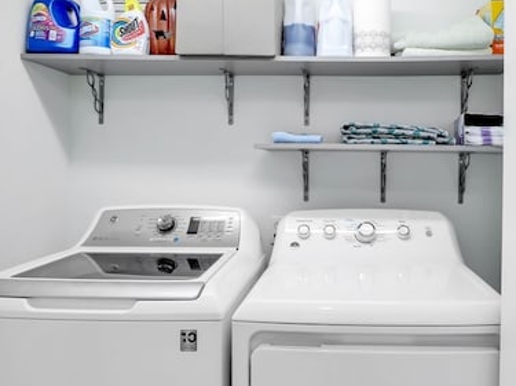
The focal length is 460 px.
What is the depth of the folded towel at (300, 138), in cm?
206.8
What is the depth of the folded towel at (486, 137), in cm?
195.8
